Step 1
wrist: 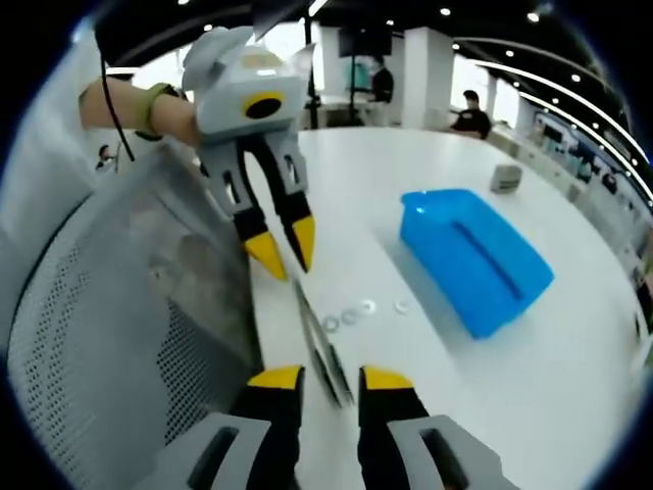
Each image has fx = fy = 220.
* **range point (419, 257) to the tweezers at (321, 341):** 13.5 centimeters
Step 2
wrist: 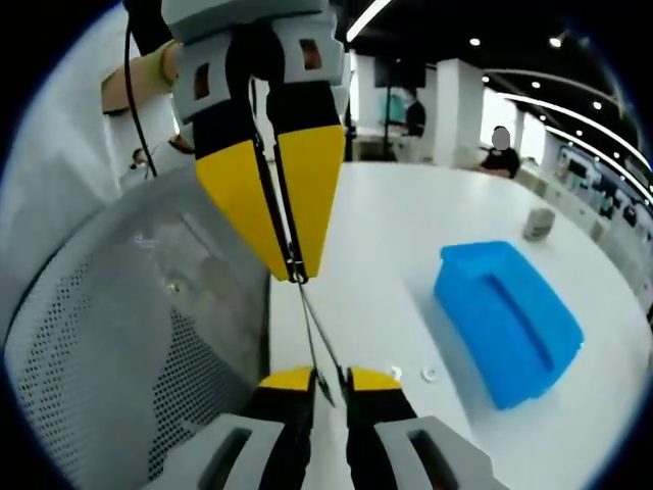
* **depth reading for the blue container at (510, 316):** 17.8 centimeters
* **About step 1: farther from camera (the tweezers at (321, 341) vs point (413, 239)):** point (413, 239)
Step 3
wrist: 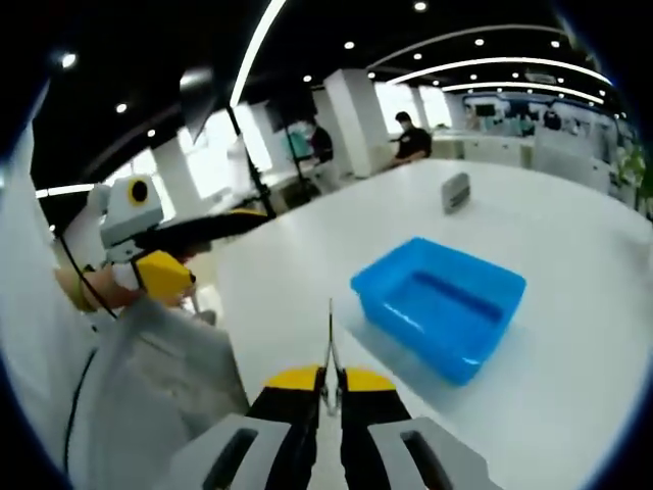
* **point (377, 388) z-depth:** 7.7 centimeters
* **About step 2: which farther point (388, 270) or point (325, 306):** point (388, 270)
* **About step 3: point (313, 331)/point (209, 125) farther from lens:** point (209, 125)
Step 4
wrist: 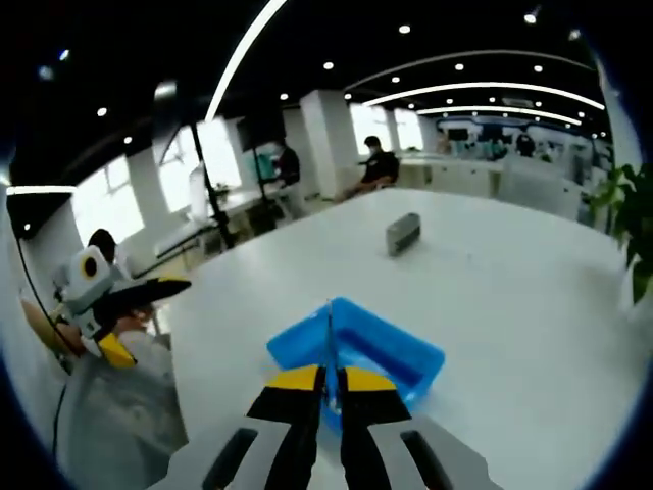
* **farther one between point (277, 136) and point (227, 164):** point (227, 164)
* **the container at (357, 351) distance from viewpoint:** 26.5 centimeters
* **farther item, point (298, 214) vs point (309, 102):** point (309, 102)
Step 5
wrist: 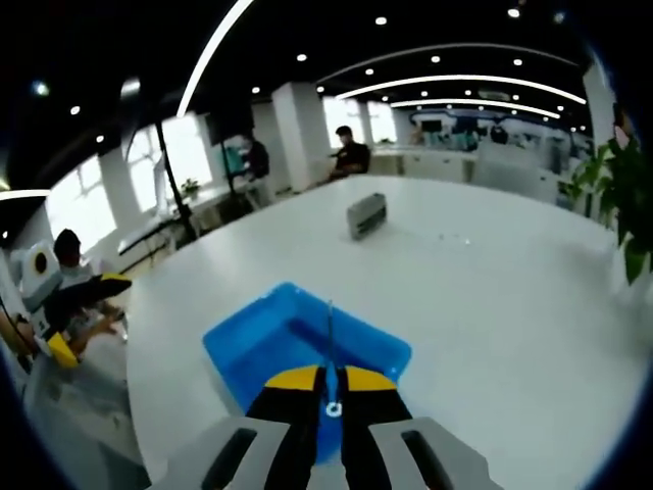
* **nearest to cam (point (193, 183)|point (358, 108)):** point (193, 183)
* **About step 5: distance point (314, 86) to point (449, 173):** 306.4 centimeters
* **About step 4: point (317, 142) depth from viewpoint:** 365.1 centimeters
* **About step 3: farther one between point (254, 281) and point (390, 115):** point (390, 115)
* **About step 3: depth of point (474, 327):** 19.0 centimeters
